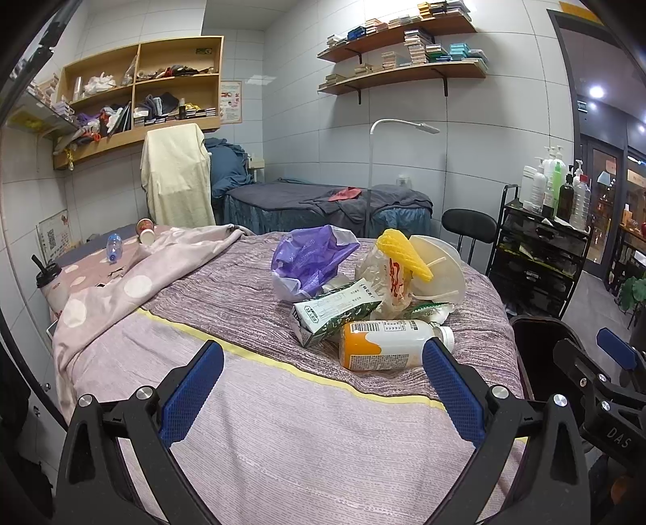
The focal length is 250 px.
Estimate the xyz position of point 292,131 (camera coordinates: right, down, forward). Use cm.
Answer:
(-32.4, -142.1, 223.9)

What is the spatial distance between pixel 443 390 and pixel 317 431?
0.143m

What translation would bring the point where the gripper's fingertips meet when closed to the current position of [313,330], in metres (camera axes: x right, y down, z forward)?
(-0.012, 0.033, 0.145)

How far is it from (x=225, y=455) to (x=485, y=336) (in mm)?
331

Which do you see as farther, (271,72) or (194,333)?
(271,72)

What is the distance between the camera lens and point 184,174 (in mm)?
1311

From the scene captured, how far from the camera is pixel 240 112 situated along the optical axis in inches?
95.33

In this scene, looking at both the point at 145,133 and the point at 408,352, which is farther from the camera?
the point at 145,133

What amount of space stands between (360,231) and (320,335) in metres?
0.748

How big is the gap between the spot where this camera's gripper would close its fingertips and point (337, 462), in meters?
0.117

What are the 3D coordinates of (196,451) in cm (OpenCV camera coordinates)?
(-11.2, 15.8, 15.2)

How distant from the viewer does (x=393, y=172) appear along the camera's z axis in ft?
4.898

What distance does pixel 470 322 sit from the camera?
312 millimetres

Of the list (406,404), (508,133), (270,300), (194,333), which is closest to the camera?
(406,404)

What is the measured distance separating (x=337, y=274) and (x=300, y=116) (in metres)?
2.248

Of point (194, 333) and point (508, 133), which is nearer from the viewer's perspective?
point (194, 333)

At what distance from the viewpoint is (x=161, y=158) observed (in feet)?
3.957

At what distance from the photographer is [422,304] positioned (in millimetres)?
325

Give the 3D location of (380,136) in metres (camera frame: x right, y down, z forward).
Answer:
(0.381, -0.910, 1.476)

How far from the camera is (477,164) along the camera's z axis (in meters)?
1.035

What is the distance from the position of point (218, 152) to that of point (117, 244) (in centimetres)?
195.1

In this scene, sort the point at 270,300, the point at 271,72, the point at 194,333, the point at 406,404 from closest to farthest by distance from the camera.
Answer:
the point at 406,404 < the point at 194,333 < the point at 270,300 < the point at 271,72

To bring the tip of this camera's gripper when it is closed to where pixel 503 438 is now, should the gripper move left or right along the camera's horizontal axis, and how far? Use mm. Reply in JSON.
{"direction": "right", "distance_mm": 49}

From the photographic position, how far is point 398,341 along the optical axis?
0.264m

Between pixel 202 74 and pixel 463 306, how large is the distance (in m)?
2.170

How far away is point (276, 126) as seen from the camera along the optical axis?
2.430 m

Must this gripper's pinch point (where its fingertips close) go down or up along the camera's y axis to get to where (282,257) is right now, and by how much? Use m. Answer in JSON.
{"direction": "up", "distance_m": 0.056}
